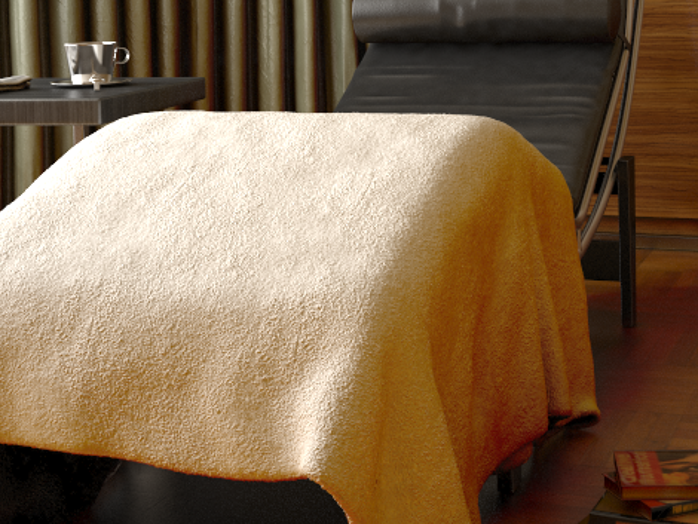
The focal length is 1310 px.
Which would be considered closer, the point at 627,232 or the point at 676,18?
the point at 627,232

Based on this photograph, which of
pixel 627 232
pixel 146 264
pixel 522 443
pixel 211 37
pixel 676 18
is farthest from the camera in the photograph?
pixel 211 37

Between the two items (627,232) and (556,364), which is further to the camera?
(627,232)

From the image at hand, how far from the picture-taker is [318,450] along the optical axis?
1373 millimetres

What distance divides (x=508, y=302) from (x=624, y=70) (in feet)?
3.47

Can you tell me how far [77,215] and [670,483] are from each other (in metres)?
0.80

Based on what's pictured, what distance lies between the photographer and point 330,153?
67.6 inches

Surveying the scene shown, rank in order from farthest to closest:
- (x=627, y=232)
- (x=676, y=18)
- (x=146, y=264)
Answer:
(x=676, y=18)
(x=627, y=232)
(x=146, y=264)

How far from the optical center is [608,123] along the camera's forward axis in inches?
99.1

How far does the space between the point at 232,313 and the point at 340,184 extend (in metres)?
0.25

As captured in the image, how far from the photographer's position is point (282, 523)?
1804 millimetres

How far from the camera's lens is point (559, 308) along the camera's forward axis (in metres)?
2.03

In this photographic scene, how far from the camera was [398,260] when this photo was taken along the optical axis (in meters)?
1.49

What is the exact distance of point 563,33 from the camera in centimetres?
261

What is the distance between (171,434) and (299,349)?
17cm

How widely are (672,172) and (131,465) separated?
1.80 m

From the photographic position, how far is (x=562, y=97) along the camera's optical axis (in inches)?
100

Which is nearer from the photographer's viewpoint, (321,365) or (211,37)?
(321,365)

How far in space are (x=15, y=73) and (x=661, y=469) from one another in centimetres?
212

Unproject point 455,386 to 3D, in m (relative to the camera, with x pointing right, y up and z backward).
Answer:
(0.13, -0.14, -1.60)

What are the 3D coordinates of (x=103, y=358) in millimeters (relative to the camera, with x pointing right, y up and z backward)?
(-269, -102, -1519)

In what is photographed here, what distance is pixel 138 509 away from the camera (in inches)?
73.7

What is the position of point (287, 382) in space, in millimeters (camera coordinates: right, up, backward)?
(-63, -123, -1438)
